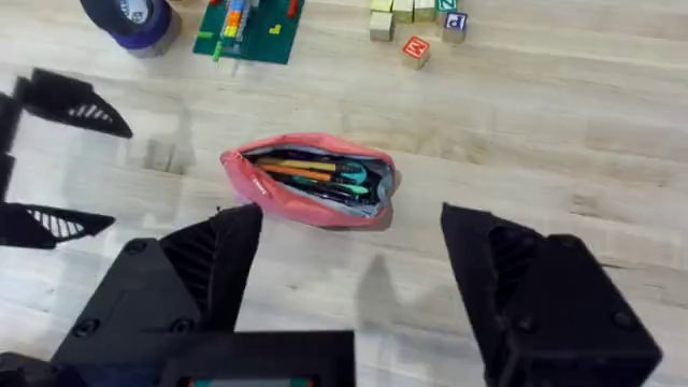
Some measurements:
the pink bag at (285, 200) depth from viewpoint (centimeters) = 46.8
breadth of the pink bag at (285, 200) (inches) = 4.3
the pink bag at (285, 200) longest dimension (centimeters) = 21.2
